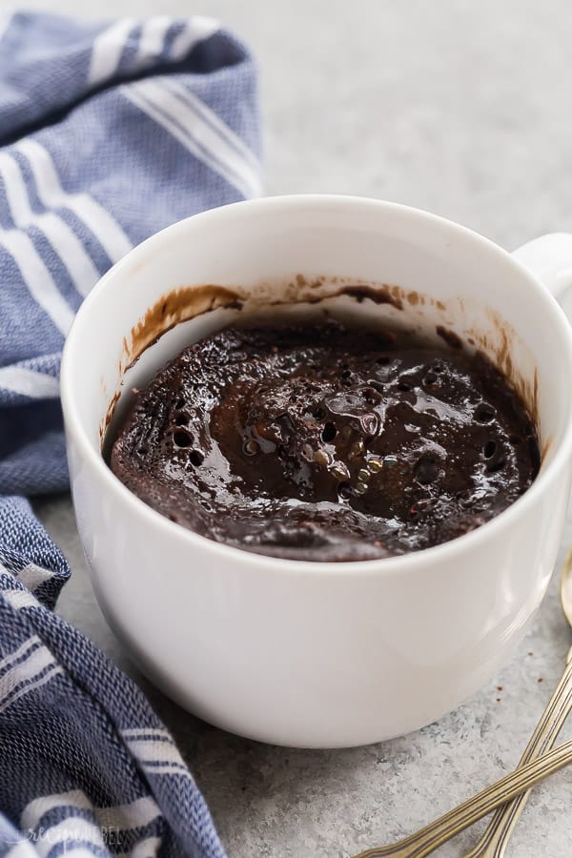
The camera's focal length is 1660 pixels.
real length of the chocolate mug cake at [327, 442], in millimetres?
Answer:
Somewhere around 82 mm.
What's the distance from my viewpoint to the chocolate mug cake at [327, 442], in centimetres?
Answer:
Close to 32.1 cm.
